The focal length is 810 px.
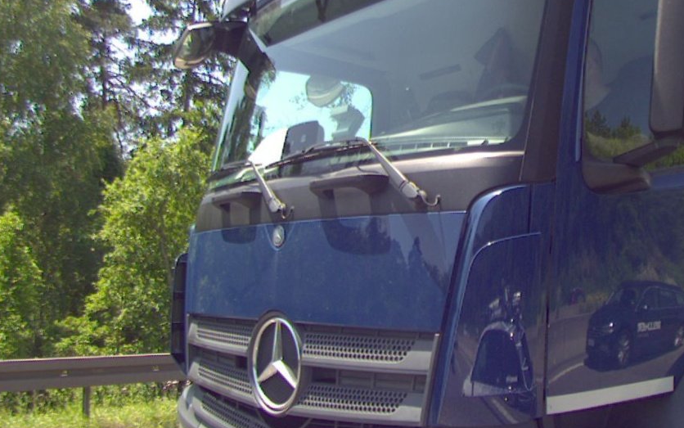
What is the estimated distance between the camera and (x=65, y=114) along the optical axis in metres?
27.8

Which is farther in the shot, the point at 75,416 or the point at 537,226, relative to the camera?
the point at 75,416

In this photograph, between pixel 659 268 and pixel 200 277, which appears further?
pixel 200 277

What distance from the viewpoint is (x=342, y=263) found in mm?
2957

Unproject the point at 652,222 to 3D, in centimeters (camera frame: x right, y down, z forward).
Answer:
(104, 3, 264)

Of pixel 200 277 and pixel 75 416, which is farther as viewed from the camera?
pixel 75 416

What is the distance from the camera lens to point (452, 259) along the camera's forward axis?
2548mm

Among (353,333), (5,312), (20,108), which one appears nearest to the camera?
(353,333)

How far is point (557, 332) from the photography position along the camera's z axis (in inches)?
93.1

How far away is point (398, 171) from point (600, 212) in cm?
71

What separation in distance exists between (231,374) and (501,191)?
162 centimetres

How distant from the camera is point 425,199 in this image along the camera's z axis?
2.69 metres

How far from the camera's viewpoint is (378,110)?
3091mm

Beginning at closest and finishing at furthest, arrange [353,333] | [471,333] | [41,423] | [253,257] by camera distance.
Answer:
1. [471,333]
2. [353,333]
3. [253,257]
4. [41,423]

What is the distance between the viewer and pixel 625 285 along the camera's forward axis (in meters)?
2.57

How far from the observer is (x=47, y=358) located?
8.43 m

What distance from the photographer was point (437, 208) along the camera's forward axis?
2625mm

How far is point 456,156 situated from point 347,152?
0.57m

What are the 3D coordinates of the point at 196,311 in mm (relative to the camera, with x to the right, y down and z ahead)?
(-684, 446, 3892)

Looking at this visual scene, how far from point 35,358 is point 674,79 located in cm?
743

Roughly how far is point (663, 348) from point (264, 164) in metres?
1.79

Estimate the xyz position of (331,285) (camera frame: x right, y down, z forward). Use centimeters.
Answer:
(-4, 25, 297)

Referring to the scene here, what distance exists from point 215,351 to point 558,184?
1.95 m
